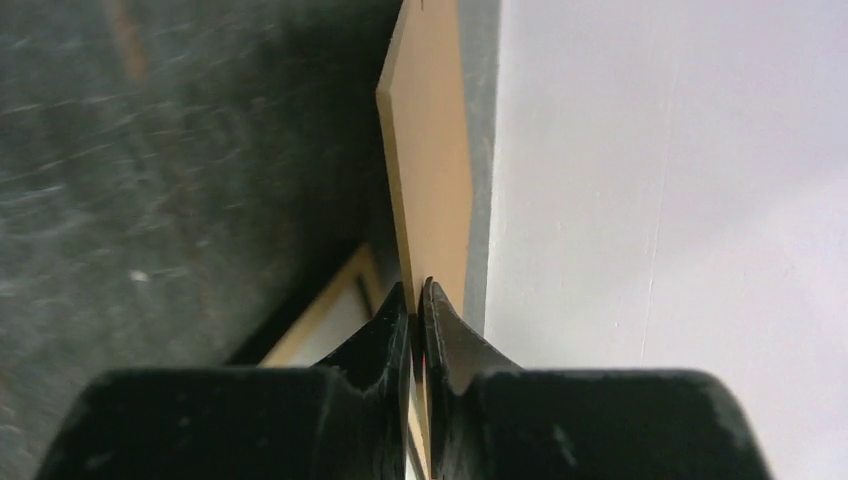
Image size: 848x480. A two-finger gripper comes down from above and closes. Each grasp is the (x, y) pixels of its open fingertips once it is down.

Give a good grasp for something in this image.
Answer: [[331, 239], [359, 323]]

